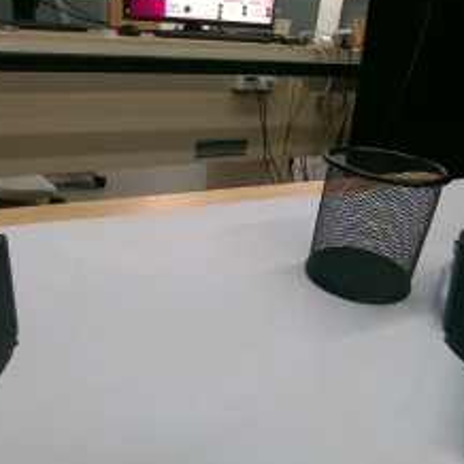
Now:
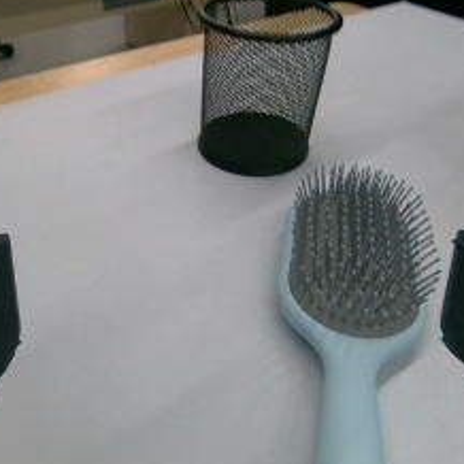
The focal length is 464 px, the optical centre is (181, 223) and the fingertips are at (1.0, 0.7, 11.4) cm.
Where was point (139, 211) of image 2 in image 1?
[253, 316]
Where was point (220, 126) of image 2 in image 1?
[329, 255]
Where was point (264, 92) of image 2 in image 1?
[373, 231]
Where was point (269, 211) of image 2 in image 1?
[376, 334]
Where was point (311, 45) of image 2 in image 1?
[423, 192]
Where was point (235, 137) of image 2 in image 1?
[343, 266]
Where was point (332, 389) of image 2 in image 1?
out of view
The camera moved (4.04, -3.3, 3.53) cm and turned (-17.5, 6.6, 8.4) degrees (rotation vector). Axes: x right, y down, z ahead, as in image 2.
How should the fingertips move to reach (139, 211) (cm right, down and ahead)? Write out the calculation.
Same point in image 1: (253, 316)
Lens distortion: small
Without the rotation = (253, 316) rotated by (17.5, -6.6, -8.4) degrees = (200, 166)
Disparity in x = 200 - 139 = 61 px
Pixels from centre = 200 - 181 = 19 px
Depth = (focal length * move right - pixels from centre * move ahead) / disparity = (464 * 4.04 - 19 * 3.53) / 61 = (1874.56 - 67.07) / 61 = 1807.49 / 61 = 29.6 cm
Right of the camera = (x - centre x) * depth / focal length = (139 - 181) * 29.6 / 464 = -2.7 cm
Down from the camera = (y - centre y) * depth / focal length = (211 - 223) * 29.6 / 464 = -0.8 cm
From the fingertips = (right, down, depth) - fingertips = (-2.7, -0.8, 29.6) - (1.0, 0.7, 11.4) = (-3.7, -1.5, 18.2) cm
Between the fingers? no
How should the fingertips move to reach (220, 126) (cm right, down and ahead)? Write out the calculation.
Same point in image 1: (329, 255)
Lens distortion: small
Without the rotation = (329, 255) rotated by (17.5, -6.6, -8.4) degrees = (268, 94)
Disparity in x = 268 - 220 = 48 px
Pixels from centre = 268 - 181 = 87 px
Depth = (focal length * move right - pixels from centre * move ahead) / disparity = (464 * 4.04 - 87 * 3.53) / 48 = (1874.56 - 307.11) / 48 = 1567.45 / 48 = 32.7 cm
Right of the camera = (x - centre x) * depth / focal length = (220 - 181) * 32.7 / 464 = 2.7 cm
Down from the camera = (y - centre y) * depth / focal length = (126 - 223) * 32.7 / 464 = -6.8 cm
From the fingertips = (right, down, depth) - fingertips = (2.7, -6.8, 32.7) - (1.0, 0.7, 11.4) = (1.7, -7.5, 21.3) cm
Between the fingers? no
